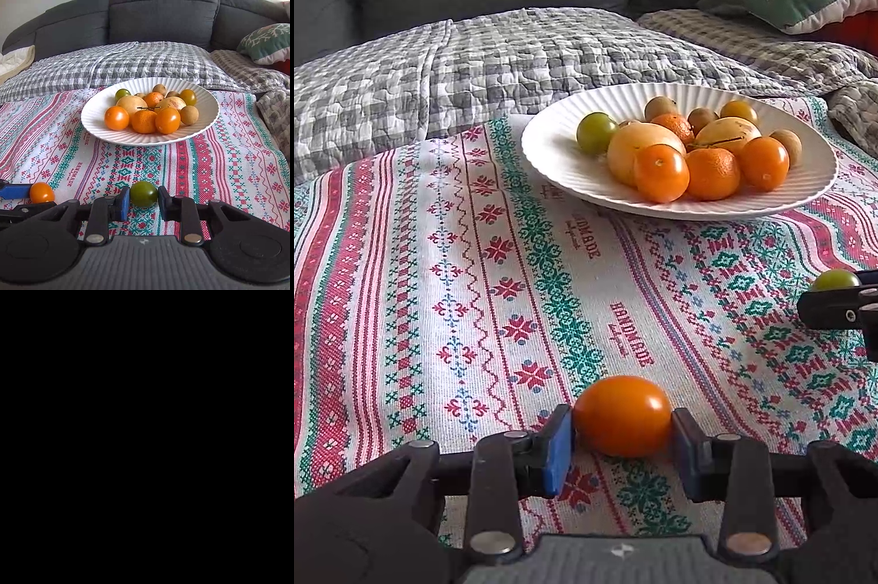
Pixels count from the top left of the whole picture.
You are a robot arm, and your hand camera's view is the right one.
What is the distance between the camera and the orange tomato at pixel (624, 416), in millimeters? About 137 mm.
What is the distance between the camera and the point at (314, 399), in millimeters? About 173 mm.
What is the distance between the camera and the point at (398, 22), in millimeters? About 676 mm.
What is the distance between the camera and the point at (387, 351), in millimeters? About 188 mm.
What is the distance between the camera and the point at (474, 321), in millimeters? About 205 mm.
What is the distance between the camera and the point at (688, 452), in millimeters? About 107 mm.
